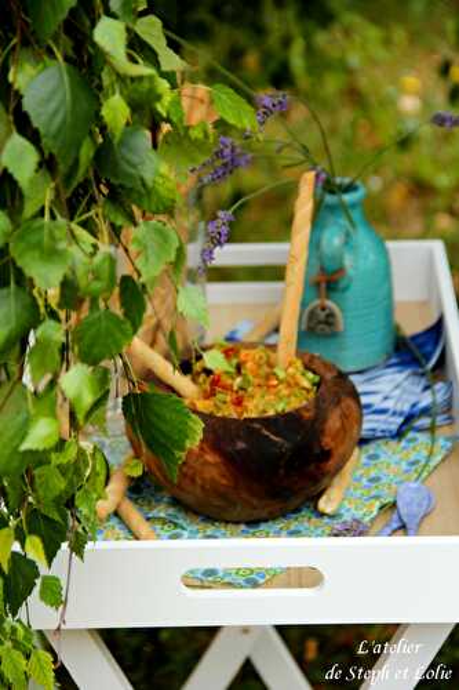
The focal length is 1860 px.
distance between the dark wood bowl at pixel (269, 454) and the turquoise ceramic vase at pixel (348, 287) - 1ft
farther one between the dark wood bowl at pixel (269, 454) and the turquoise ceramic vase - The turquoise ceramic vase
